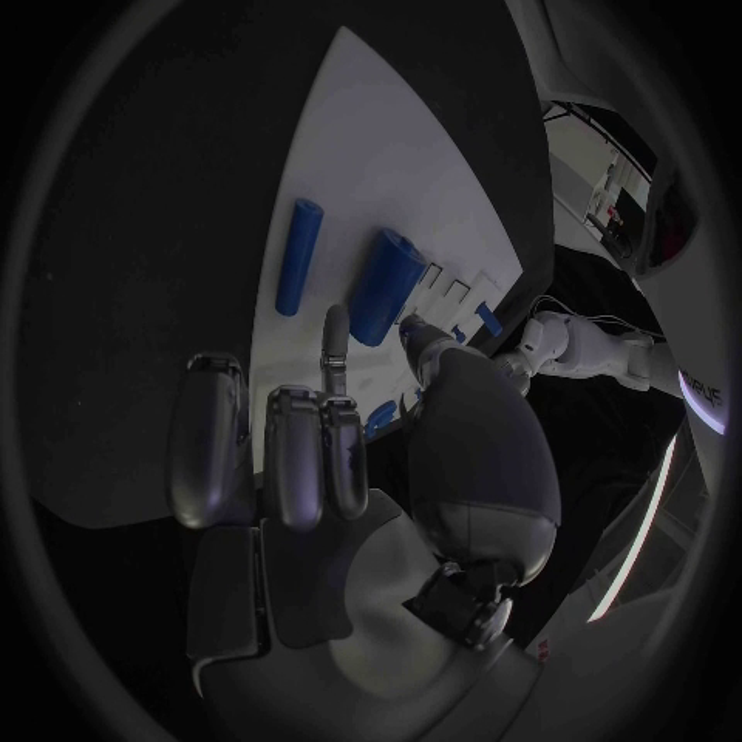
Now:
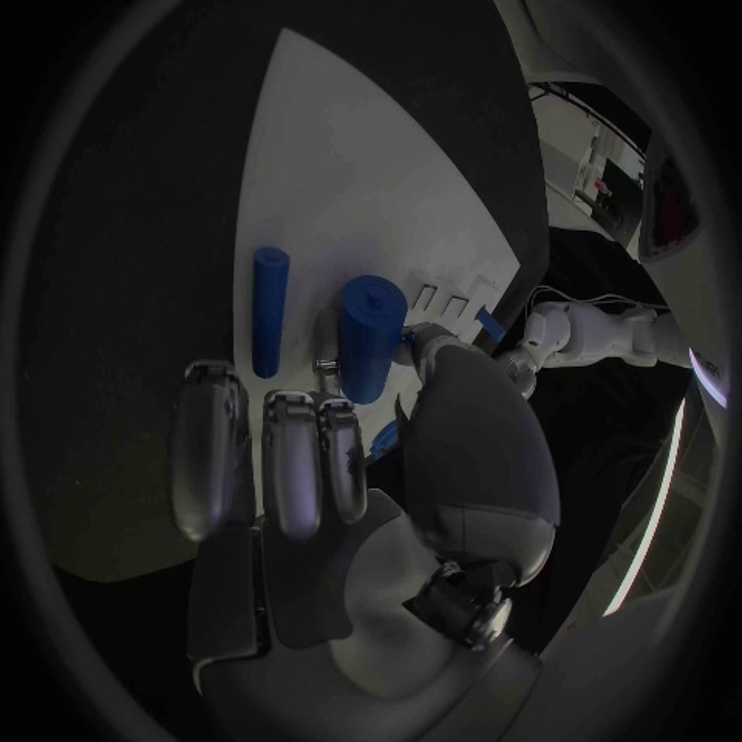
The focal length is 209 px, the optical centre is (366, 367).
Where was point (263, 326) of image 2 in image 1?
[294, 266]
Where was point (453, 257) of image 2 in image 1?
[460, 246]
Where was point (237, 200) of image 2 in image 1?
[287, 156]
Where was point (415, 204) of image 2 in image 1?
[430, 192]
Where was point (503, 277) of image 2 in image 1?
[505, 278]
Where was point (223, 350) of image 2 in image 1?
[250, 285]
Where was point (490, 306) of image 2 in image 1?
[491, 304]
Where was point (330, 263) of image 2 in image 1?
[354, 227]
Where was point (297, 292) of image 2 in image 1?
[323, 246]
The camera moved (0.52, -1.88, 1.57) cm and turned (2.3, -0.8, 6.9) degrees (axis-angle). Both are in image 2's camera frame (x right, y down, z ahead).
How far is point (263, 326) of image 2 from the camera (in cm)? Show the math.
In image 1: (294, 266)
Lens distortion: too large to triangulate
Depth by eye ≈ 8.5 cm
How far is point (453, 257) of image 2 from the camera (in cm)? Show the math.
In image 1: (460, 246)
Lens distortion: too large to triangulate
Depth by eye ≈ 15.8 cm
